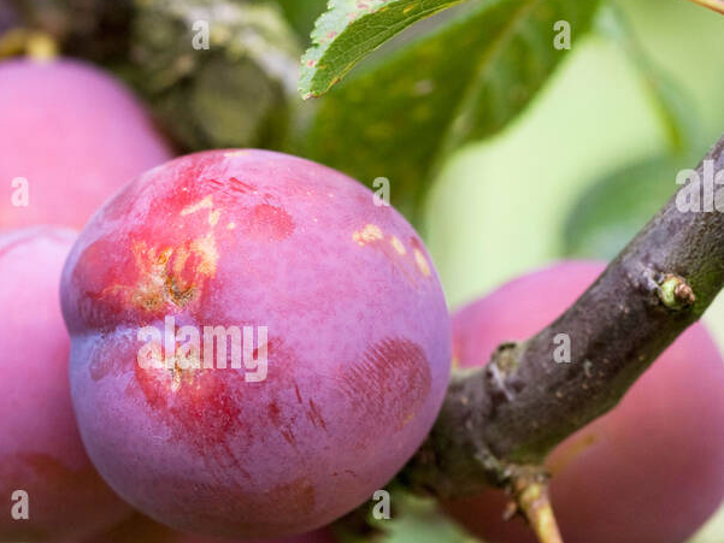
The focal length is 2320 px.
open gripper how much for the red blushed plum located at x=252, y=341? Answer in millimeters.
39
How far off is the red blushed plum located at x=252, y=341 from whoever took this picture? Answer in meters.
0.229
